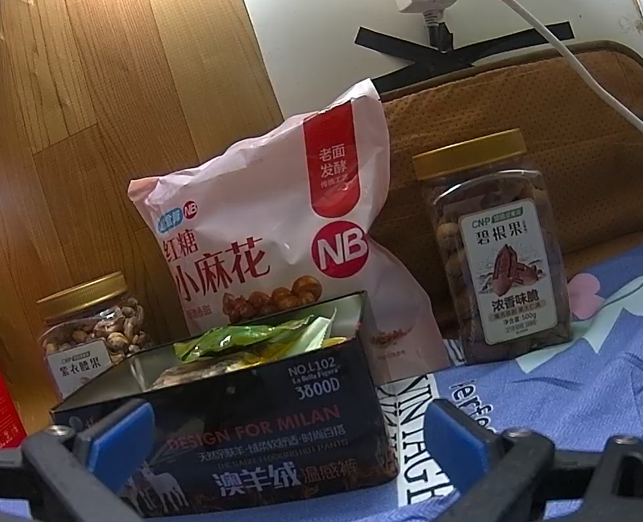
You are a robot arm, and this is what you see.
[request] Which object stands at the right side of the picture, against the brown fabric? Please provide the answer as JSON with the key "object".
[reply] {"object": "clear jar with a gold lid and a white label"}
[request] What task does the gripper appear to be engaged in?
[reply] Possibly picking up or sorting packaged snacks
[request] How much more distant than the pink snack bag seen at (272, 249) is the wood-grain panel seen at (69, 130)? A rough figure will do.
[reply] I'd say 0.07 meters.
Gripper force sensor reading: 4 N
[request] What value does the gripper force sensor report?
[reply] 4 N
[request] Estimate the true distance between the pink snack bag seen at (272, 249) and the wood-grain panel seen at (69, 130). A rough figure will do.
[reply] Looks like 0.27 meters.
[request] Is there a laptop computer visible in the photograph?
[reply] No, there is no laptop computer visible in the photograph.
